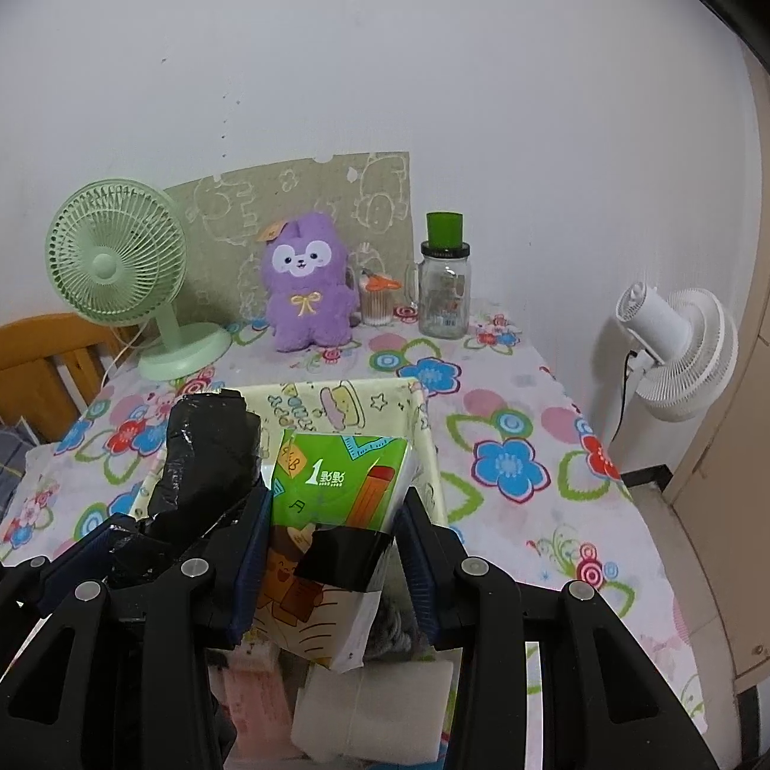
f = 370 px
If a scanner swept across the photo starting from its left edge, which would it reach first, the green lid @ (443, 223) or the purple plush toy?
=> The purple plush toy.
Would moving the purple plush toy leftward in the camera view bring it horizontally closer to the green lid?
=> No.
